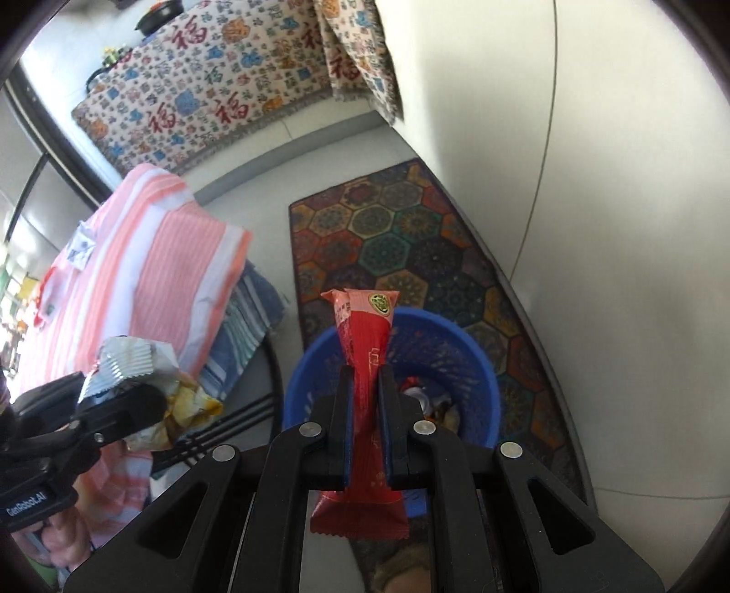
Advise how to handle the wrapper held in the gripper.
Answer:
Grip it firmly but gently so it doesn't slip or tear, and keep it over the basket before letting go.
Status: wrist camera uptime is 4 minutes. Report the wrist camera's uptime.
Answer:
The wrist camera's uptime is 4 minutes.
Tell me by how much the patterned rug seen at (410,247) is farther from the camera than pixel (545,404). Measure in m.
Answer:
0.251 m
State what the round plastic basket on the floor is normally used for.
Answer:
It is normally used for holding small items or rubbish.
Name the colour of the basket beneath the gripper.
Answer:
Blue
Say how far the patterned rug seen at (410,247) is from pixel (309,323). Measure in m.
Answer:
0.306 m
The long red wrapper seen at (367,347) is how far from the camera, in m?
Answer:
0.127 m
